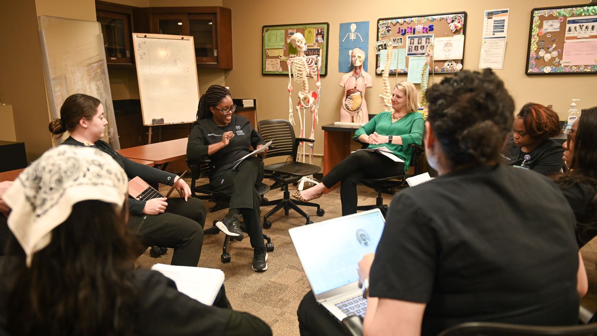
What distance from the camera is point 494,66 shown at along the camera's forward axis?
402 centimetres

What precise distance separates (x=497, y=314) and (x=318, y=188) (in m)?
2.00

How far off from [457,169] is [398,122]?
251 centimetres

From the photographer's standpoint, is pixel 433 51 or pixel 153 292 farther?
pixel 433 51

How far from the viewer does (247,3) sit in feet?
16.9

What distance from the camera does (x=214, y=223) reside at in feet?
10.3

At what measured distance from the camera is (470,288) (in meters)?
0.80

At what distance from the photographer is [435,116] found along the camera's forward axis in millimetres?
856

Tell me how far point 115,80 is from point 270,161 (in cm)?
238

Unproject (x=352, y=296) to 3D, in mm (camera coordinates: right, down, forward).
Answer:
(178, 426, 1295)

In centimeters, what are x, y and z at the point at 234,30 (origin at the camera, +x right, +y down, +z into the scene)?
(-88, -187, 531)

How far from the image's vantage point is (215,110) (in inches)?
114

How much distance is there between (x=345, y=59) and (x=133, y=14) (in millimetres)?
2873

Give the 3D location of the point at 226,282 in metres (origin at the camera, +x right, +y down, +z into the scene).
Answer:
(-0.45, 0.71, 2.42)

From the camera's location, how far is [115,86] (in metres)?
5.34

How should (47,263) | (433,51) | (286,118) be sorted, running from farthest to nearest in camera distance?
(286,118), (433,51), (47,263)

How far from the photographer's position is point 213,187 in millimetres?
2861

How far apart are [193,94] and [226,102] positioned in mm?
2234

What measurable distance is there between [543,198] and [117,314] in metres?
0.92

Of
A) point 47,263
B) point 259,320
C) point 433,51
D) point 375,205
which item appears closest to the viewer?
point 47,263

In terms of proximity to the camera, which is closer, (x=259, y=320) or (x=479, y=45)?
(x=259, y=320)

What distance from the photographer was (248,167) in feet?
9.13

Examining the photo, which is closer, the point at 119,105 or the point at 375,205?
the point at 375,205
